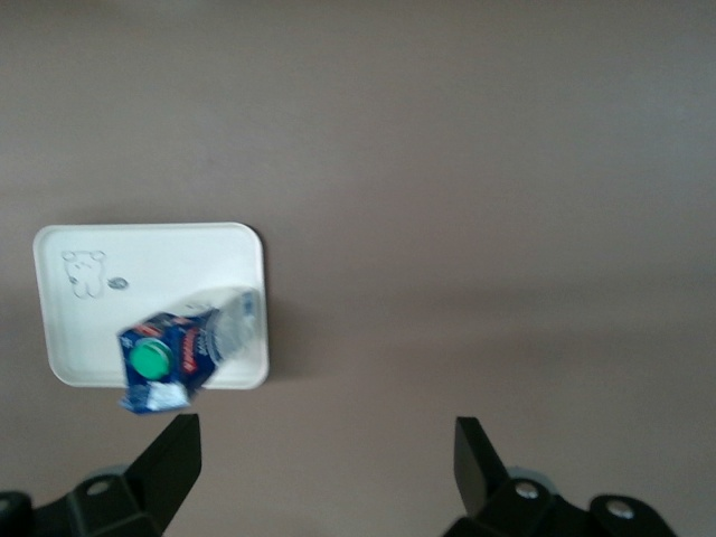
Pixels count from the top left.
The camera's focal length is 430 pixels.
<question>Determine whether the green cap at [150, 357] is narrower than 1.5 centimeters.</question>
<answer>no</answer>
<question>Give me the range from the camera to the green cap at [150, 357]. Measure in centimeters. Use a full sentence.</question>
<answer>Seen from the camera, the green cap at [150, 357] lies at a depth of 37.7 centimeters.</answer>
